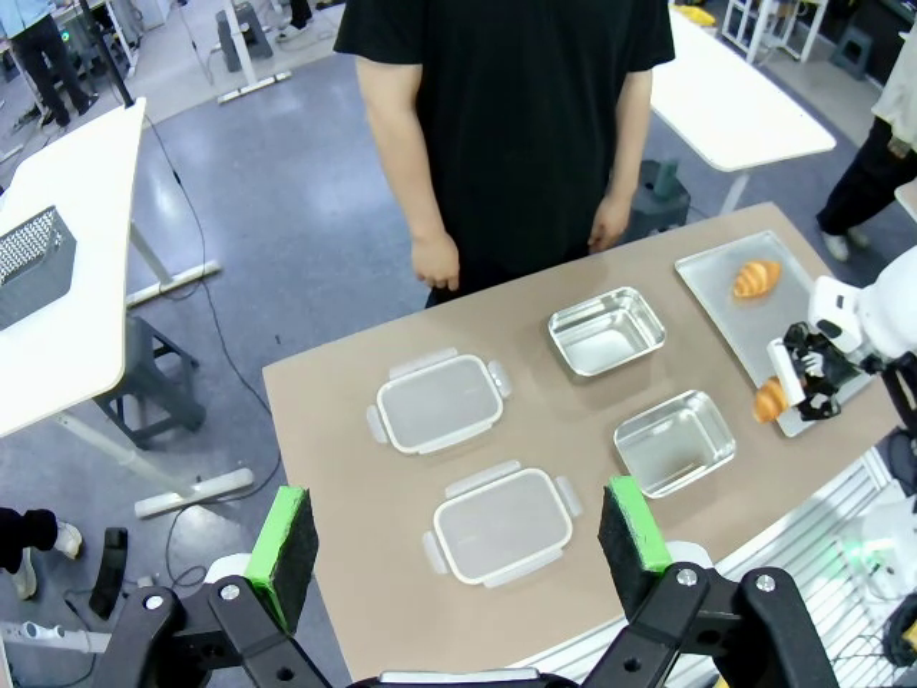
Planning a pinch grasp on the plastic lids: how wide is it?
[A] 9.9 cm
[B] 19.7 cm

B

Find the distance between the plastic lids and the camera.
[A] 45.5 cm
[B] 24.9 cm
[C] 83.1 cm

C

